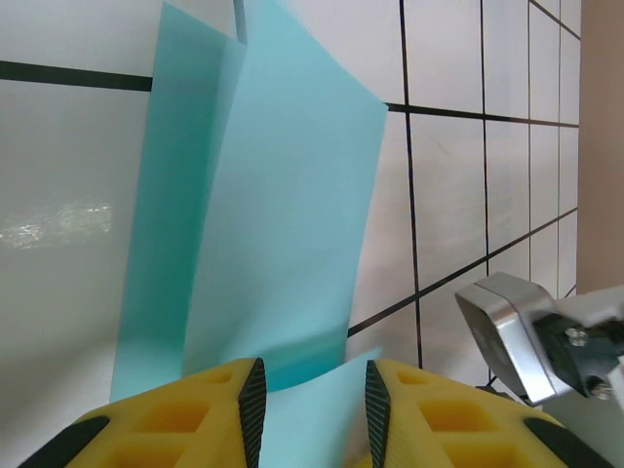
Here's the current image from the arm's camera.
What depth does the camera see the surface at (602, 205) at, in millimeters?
507 mm.

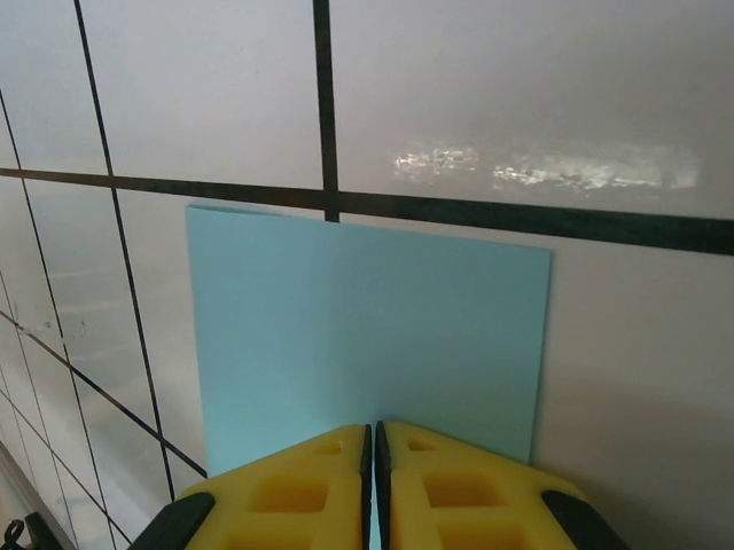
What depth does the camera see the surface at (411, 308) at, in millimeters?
80 mm.

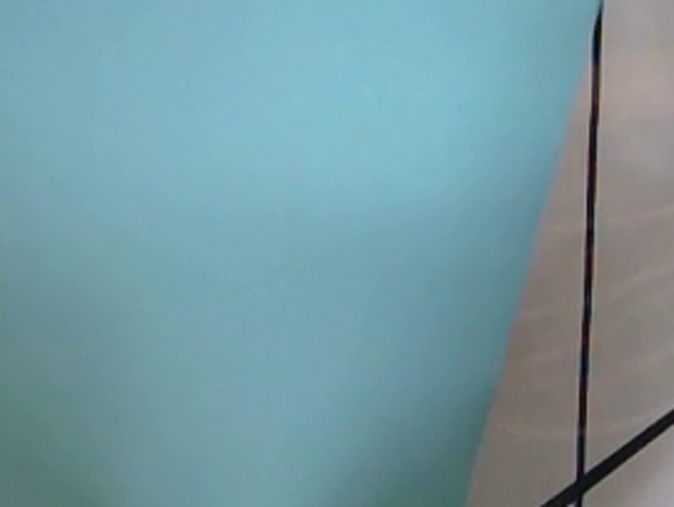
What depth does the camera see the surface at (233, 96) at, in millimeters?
102 mm.

